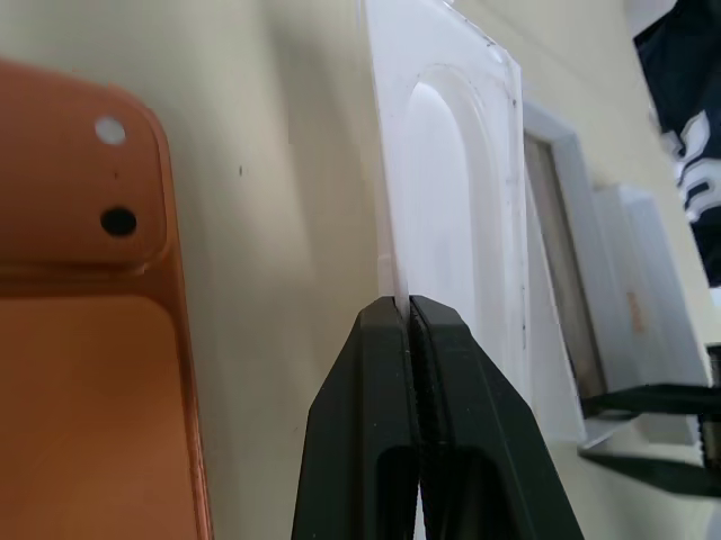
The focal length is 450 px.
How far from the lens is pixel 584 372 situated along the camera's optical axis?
270 millimetres

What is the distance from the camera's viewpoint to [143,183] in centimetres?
10.4

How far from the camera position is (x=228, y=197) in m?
0.137

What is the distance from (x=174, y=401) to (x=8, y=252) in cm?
4.4

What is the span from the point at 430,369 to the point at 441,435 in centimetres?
1.1

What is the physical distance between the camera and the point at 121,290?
98 millimetres

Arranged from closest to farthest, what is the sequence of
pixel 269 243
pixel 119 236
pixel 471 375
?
pixel 471 375
pixel 119 236
pixel 269 243

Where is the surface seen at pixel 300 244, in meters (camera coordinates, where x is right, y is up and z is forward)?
(-0.020, 0.009, 0.152)

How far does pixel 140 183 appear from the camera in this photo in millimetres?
103

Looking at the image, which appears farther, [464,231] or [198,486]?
[464,231]

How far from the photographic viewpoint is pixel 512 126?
0.167 meters

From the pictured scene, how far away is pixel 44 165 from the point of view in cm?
9.2

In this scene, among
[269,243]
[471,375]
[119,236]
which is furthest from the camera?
[269,243]

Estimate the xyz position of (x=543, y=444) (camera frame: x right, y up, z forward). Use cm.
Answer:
(2.6, -2.4, 6.2)

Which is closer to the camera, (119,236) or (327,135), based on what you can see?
(119,236)

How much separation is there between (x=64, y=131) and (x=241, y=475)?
9.4cm

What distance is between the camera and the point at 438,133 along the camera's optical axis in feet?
0.488

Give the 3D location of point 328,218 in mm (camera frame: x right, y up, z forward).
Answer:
(-12, 19, 162)

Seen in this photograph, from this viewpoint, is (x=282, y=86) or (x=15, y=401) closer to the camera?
(x=15, y=401)

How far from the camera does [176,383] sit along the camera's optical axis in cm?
9.9

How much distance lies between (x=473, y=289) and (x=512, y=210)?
0.113 feet

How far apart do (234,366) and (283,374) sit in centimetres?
1.6

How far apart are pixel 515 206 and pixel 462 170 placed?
0.026 m
